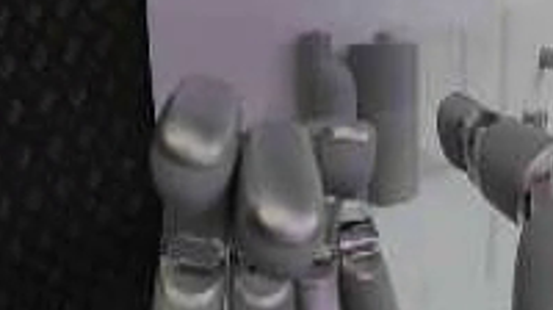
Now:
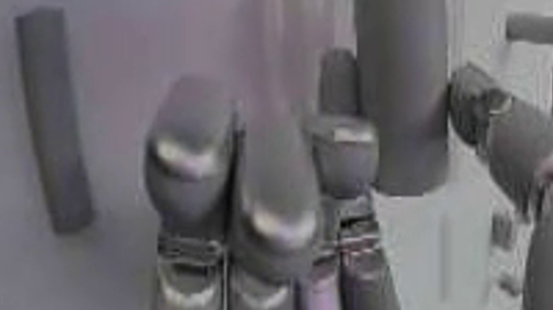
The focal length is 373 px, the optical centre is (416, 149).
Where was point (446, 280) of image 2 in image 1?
[487, 268]
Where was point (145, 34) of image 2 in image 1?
[291, 60]
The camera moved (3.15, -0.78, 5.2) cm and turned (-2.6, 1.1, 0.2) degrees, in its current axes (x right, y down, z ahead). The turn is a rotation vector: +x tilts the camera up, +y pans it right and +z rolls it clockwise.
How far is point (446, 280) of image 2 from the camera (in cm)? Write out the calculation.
Same point in image 1: (487, 268)
Lens distortion: too large to triangulate
Depth ~ 24.6 cm
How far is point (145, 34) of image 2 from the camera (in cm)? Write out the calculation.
Same point in image 1: (291, 60)
Lens distortion: too large to triangulate
Depth ~ 10.1 cm
